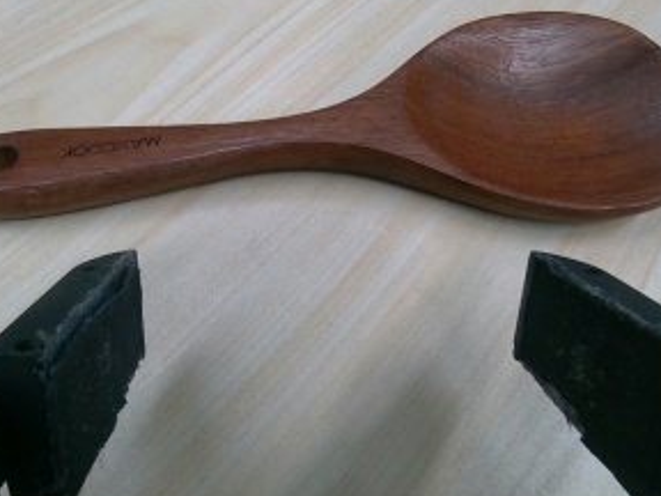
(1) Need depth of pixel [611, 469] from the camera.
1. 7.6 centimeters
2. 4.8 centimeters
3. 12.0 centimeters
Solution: 1
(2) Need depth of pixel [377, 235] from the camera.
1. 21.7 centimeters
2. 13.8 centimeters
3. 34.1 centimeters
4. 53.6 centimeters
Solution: 2
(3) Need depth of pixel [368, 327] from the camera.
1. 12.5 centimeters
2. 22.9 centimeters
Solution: 1
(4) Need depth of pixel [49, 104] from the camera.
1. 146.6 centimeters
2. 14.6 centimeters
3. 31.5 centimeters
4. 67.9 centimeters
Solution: 2
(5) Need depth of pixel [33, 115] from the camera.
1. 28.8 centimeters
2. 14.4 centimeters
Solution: 2
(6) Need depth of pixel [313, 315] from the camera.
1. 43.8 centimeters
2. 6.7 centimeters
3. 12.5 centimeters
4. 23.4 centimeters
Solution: 3
